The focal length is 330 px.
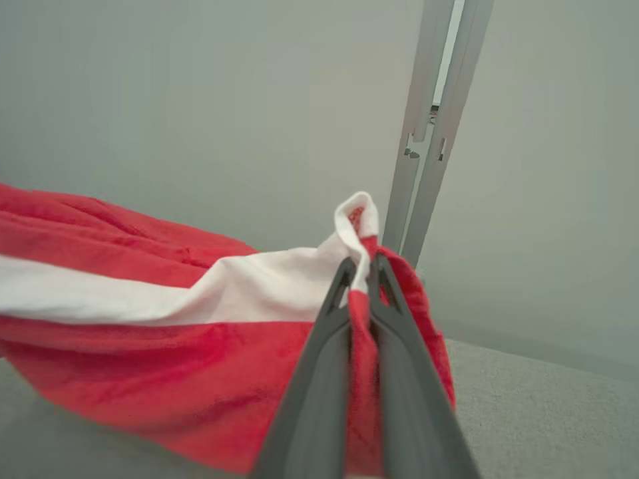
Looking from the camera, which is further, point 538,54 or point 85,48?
point 85,48

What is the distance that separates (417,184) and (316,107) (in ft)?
0.656

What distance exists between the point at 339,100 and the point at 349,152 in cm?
8.0

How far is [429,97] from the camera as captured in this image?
17.55 inches

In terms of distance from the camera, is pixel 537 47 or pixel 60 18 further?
pixel 60 18

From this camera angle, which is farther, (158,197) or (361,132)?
(158,197)

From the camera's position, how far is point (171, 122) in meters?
0.595

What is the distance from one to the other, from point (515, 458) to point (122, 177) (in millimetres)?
784

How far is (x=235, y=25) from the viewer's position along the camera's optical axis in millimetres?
473

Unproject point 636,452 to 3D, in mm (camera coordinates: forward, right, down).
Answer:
(266, 294, 200)

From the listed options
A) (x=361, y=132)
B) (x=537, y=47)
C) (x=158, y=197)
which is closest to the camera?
(x=537, y=47)

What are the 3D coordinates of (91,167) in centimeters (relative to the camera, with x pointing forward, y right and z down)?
(71.2, -47.1, -14.8)

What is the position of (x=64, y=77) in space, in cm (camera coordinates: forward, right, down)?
(60.8, -45.5, -29.0)

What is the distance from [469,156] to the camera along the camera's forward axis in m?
0.471

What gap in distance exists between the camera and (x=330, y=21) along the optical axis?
1.418 ft

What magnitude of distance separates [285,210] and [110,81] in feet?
1.216

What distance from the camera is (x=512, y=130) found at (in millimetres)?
433

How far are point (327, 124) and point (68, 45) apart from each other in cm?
46.5

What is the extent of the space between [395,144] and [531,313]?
0.411 m

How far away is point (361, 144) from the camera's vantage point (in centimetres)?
51.4

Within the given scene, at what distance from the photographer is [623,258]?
1.548ft

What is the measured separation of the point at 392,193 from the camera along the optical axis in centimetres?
54.2

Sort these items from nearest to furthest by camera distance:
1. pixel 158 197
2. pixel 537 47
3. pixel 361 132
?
pixel 537 47, pixel 361 132, pixel 158 197
